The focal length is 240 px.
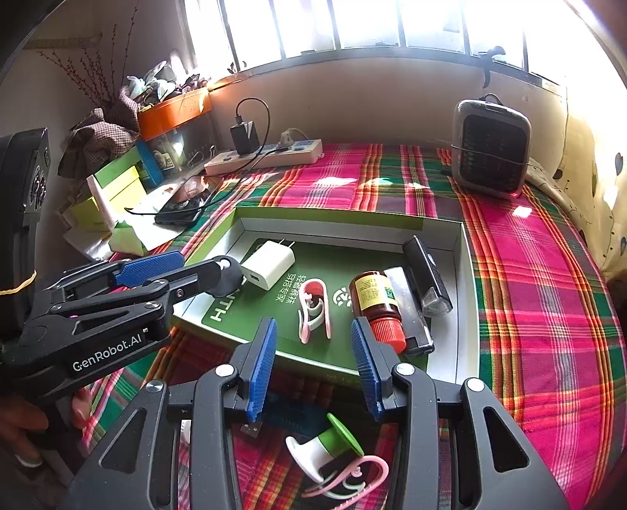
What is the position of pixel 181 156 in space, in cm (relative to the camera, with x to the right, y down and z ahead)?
(-34.5, -28.1, 52.5)

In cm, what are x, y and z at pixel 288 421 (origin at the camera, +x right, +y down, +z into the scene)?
(-1.4, 9.3, 12.0)

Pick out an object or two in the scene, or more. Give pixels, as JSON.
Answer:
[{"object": "pink curved clip", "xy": [382, 469]}]

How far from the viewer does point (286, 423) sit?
0.119 m

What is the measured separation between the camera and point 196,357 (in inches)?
6.81

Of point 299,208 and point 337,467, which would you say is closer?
point 337,467

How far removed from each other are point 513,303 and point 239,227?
11.73 inches

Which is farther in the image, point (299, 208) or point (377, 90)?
point (377, 90)

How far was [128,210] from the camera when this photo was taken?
29.6cm

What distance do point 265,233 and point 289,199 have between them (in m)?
0.075

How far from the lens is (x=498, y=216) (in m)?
0.236

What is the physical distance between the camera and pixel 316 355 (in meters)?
0.161

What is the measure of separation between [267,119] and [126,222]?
435 mm

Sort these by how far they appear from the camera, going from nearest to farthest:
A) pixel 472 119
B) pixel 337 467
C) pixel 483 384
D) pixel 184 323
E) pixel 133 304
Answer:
pixel 483 384 < pixel 133 304 < pixel 337 467 < pixel 184 323 < pixel 472 119

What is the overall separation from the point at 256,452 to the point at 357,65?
1.993 ft

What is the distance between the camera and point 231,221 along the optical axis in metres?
0.259

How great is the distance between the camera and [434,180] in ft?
1.032

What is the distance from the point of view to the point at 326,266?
0.220 m
